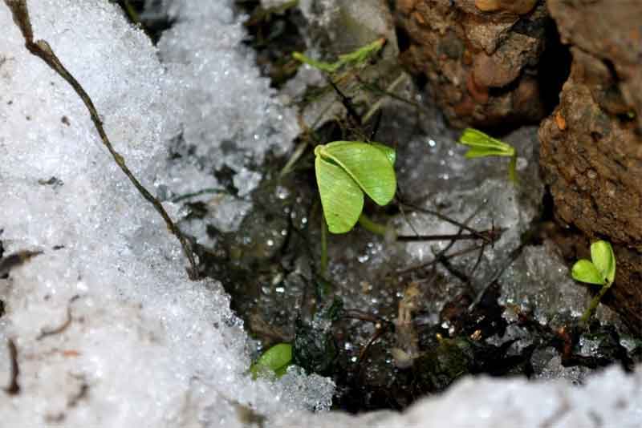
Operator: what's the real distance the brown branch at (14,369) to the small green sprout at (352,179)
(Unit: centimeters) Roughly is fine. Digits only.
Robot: 7
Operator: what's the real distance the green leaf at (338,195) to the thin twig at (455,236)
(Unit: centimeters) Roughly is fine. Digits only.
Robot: 3
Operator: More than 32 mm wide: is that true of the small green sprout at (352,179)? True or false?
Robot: false
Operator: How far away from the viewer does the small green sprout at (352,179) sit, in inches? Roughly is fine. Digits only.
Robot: 8
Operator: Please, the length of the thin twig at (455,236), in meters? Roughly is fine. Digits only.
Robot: 0.02
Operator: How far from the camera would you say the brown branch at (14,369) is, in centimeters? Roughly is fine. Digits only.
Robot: 19
